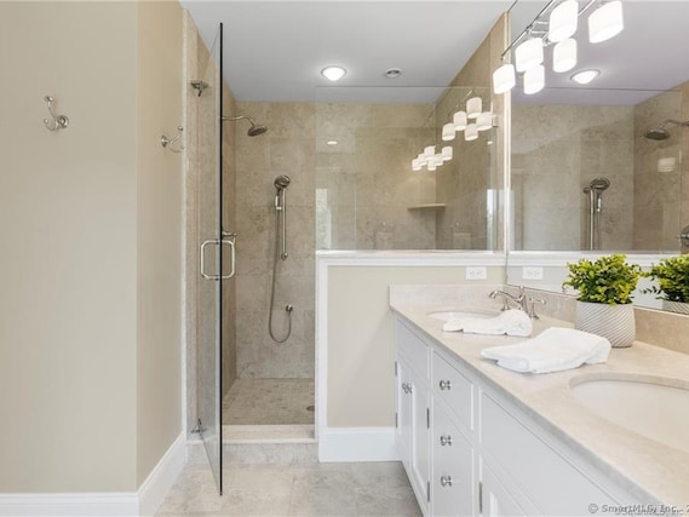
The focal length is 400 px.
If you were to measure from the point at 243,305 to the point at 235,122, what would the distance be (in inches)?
66.8

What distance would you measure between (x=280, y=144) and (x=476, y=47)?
1.82 meters

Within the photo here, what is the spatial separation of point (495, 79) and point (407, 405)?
6.02 feet

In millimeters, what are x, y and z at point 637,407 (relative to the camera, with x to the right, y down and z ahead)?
(688, 351, 960)

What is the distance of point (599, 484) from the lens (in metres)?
0.61

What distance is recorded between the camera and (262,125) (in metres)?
3.68

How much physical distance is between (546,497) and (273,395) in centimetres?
274

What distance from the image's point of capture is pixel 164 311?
6.53ft

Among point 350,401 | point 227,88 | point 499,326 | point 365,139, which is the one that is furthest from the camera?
point 227,88

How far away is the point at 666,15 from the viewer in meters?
1.27

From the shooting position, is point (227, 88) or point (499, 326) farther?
point (227, 88)

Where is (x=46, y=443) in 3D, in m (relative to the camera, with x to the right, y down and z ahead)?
(-1.30, 0.81, 1.67)

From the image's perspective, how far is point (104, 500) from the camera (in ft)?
5.51

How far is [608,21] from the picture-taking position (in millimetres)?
1463

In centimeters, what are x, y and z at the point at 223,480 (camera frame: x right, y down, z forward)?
(-65, 118, 208)

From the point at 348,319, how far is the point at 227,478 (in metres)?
1.07

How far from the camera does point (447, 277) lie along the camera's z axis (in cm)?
232

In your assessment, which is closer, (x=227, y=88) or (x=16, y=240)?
(x=16, y=240)

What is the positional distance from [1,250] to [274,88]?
2.37 m

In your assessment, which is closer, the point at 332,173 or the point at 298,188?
the point at 332,173

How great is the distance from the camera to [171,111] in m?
2.09

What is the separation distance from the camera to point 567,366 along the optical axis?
994 mm

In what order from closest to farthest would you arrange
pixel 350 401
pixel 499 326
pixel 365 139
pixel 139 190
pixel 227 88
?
1. pixel 499 326
2. pixel 139 190
3. pixel 350 401
4. pixel 365 139
5. pixel 227 88
